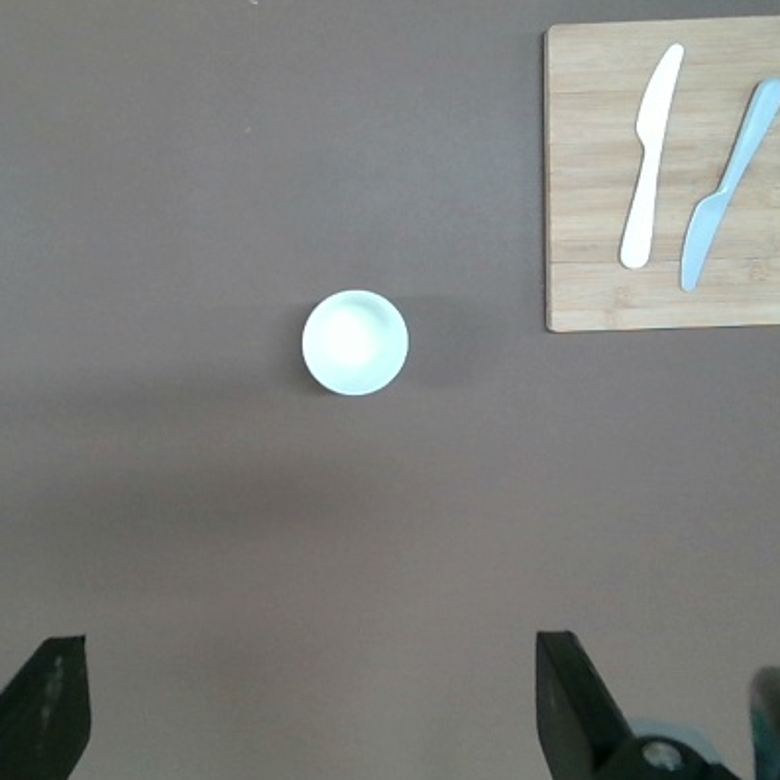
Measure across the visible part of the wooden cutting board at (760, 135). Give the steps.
Real span ≈ 23.7 cm
Edges: (756, 18), (767, 322)
Span in pixels = √((767 - 756)² + (322 - 18)²) = 304 px
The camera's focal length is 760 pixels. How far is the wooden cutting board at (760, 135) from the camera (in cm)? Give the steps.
Depth = focal length × real span / span in pixels = 760 × 23.7 / 304 = 59.2 cm
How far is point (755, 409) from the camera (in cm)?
63.2
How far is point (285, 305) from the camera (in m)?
0.628
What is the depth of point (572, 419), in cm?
63.6
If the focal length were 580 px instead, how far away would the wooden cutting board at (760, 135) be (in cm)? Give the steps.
Depth = focal length × real span / span in pixels = 580 × 23.7 / 304 = 45.2 cm
